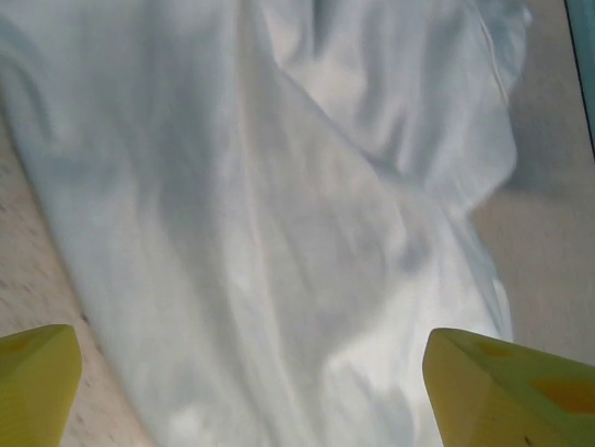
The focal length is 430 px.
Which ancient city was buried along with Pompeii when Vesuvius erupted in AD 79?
Herculaneum

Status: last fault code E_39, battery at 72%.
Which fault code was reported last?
E_39

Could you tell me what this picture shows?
A wrinkled, pale piece of fabric lies on a light speckled surface, with two yellow gripper fingers reaching in at the bottom corners.

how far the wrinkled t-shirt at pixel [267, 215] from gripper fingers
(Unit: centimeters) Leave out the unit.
13.1

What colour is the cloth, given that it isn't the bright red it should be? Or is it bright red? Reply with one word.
White

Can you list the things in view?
Pale cloth, two yellow gripper fingers, speckled surface

